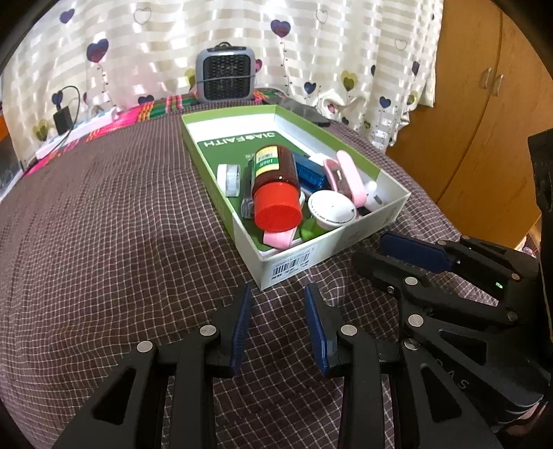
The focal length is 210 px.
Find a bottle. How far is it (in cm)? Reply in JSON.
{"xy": [275, 190], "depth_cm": 11.4}
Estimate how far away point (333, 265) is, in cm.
14.3
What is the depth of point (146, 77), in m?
0.349
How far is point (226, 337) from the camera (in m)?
0.073
